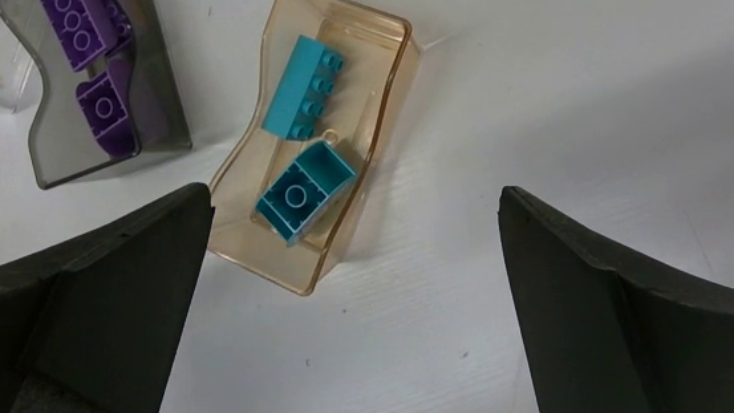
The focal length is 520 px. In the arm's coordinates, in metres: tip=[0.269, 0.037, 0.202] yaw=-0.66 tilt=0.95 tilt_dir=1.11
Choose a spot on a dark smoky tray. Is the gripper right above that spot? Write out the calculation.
Dark smoky tray: at (89, 55)
Spot straight below the gripper: (444, 174)
Error right in the picture ~ -0.229 m
Error up in the picture ~ 0.078 m
Picture right, in the arm's axes = (cos(yaw), sin(yaw)) = (cos(-0.66), sin(-0.66)) = (0.790, -0.613)
Picture up, in the arm's axes = (-sin(yaw), cos(yaw)) = (0.613, 0.790)
Move = error right * picture right + error up * picture up = -0.229 * (0.790, -0.613) + 0.078 * (0.613, 0.790) = (-0.133, 0.202) m
New position = tip + move = (0.269, 0.037) + (-0.133, 0.202) = (0.136, 0.239) m
Distance to move = sqrt((-0.133)**2 + 0.202**2) = 0.242 m
Lined up (within 0.02 m)? 0.242 >= 0.02, so no
